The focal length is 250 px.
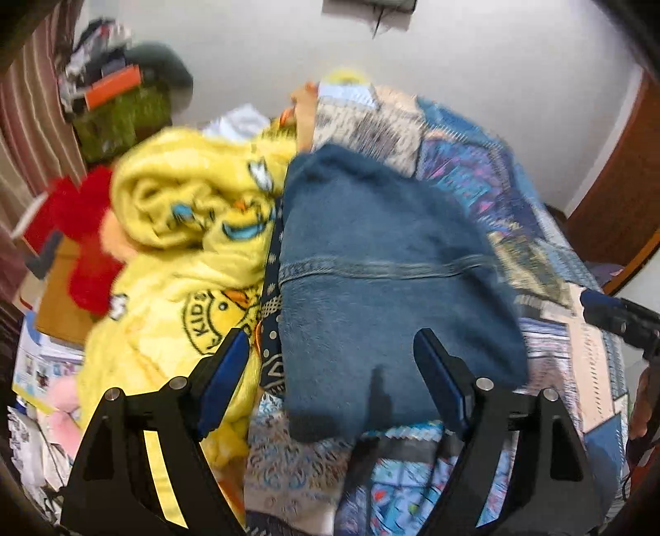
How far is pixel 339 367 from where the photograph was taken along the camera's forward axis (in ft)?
0.524

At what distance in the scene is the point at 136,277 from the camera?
0.808 ft

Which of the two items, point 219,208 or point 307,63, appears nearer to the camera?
point 219,208

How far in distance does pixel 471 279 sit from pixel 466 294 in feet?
0.050

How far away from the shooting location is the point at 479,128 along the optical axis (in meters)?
0.576

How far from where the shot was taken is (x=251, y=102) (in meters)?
1.128

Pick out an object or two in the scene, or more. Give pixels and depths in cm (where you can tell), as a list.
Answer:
- folded blue fleece garment (384, 289): 19.4 cm
- patchwork bedspread (549, 256)
- cardboard box (62, 301)
- red cloth (87, 231)
- crumpled yellow blanket (194, 231): 25.7 cm

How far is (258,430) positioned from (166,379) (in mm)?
103

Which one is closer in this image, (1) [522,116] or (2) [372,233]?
(2) [372,233]

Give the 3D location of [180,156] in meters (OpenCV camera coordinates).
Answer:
(-0.173, -0.127, 0.235)

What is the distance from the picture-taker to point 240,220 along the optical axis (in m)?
0.256

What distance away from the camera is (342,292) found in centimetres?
18.2

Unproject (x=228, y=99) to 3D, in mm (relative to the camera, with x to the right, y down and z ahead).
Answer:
(-560, -919, 1091)

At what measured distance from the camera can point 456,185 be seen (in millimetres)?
433

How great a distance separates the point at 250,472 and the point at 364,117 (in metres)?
0.559

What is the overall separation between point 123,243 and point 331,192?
27.4cm

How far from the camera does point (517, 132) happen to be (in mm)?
1132
